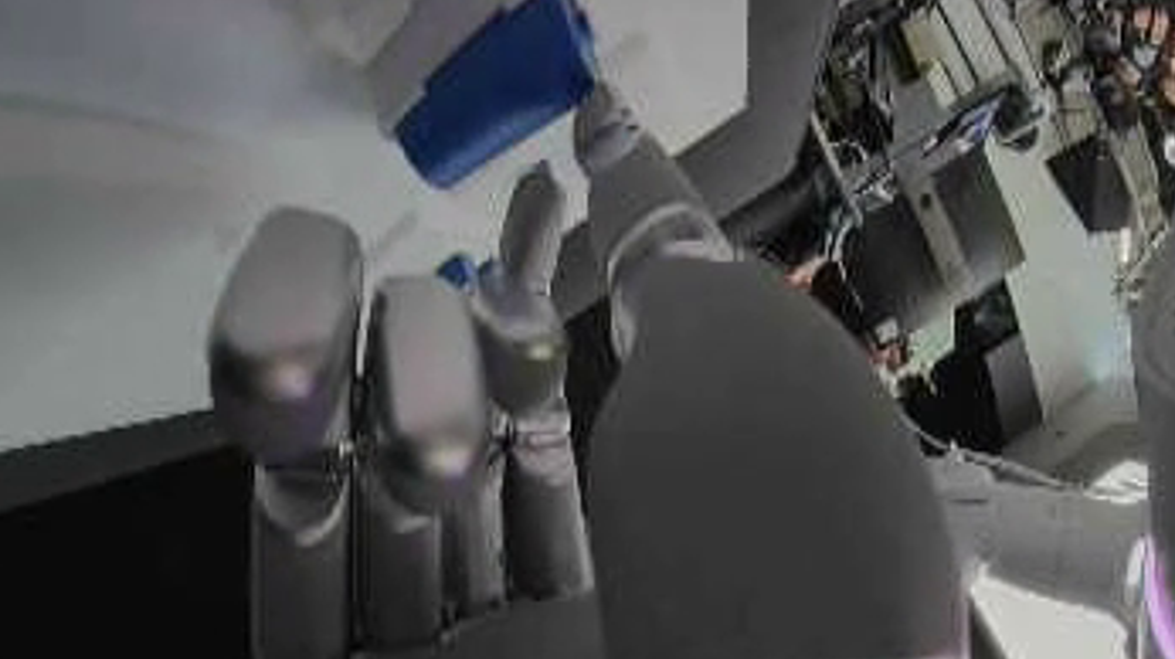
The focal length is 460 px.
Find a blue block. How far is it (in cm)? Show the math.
Position in the image: (528, 66)
Opposite edges: (467, 41), (530, 133)
Size in pixels = √((530 − 467)² + (133 − 41)²) = 112 px
True size ≈ 2.8 cm
Depth = focal length × true size / size in pixels = 460 × 2.8 / 112 = 11.5 cm
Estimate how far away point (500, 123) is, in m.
0.13
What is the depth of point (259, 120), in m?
0.12
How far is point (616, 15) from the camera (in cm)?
16.1
